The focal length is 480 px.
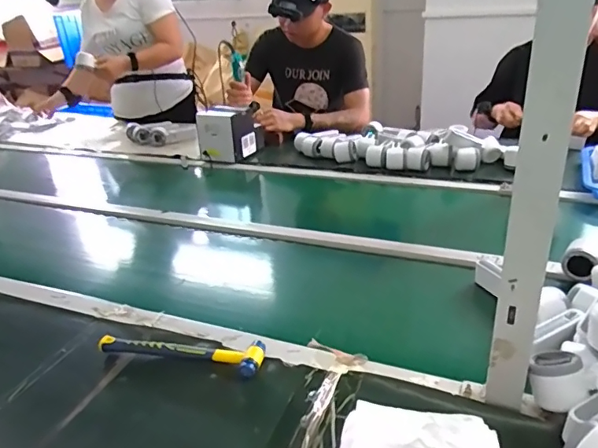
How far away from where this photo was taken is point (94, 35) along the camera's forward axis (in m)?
1.827

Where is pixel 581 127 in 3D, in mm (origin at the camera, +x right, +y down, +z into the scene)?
(787, -268, 1349)

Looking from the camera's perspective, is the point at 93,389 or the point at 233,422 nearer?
the point at 233,422

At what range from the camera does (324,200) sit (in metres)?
2.057

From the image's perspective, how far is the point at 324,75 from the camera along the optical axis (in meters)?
1.737

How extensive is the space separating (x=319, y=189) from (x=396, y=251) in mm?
1064

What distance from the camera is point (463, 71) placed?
2439mm

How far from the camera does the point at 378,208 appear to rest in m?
2.313

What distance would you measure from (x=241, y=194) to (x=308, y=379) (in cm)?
93.0

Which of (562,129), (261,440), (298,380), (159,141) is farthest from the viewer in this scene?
(159,141)

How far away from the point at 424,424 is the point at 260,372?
0.807ft

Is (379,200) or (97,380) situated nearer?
(97,380)

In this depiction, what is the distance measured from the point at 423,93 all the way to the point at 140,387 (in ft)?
7.421

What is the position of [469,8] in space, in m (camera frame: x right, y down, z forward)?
(0.789, -1.000, 2.246)

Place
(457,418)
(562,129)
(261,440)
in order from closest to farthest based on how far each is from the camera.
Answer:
1. (562,129)
2. (457,418)
3. (261,440)

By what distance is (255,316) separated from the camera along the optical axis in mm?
2196

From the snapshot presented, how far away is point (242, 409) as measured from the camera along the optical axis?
608 mm

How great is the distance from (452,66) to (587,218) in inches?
61.22

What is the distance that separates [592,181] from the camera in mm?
1108

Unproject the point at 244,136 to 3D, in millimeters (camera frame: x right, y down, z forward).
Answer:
(-164, -264, 1457)

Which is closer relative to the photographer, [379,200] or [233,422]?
[233,422]

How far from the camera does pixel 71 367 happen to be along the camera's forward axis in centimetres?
70.5

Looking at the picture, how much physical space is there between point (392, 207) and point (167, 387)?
5.887 feet
